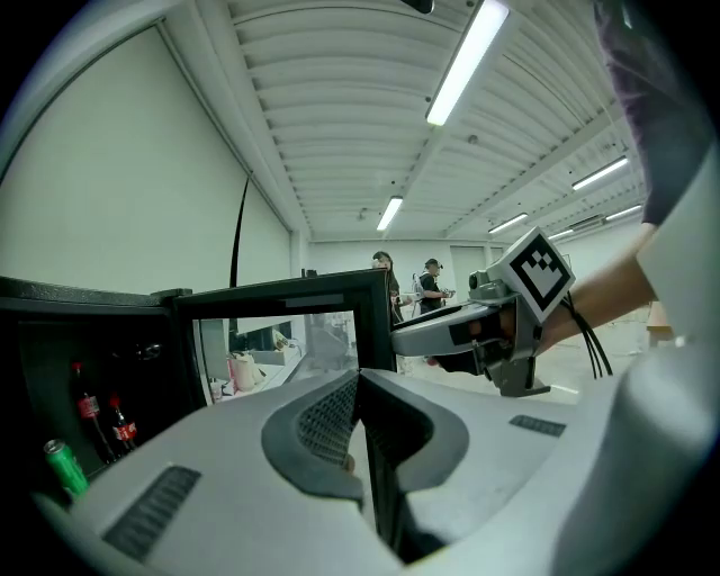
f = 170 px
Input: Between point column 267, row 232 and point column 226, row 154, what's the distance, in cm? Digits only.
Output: 120.6
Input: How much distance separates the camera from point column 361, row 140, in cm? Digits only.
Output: 168.6
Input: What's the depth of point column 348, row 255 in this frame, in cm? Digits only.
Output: 438.0
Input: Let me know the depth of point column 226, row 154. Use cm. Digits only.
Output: 112.4
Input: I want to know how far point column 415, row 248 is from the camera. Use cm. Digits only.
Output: 458.2
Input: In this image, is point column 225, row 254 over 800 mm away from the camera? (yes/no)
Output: Yes
